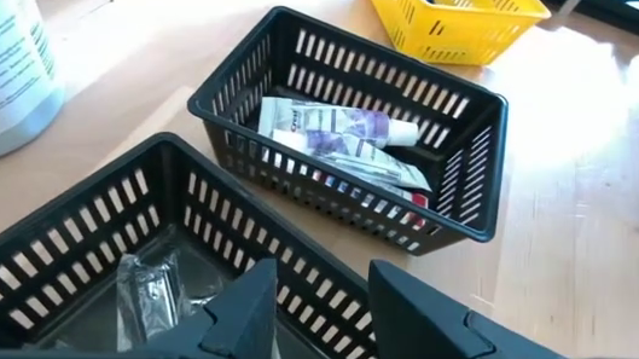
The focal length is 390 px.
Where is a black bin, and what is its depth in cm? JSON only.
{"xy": [298, 59], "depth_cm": 26.0}
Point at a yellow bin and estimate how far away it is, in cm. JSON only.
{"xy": [459, 29], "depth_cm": 30.0}
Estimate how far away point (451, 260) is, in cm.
22.7
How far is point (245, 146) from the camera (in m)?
0.196
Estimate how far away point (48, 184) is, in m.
0.210
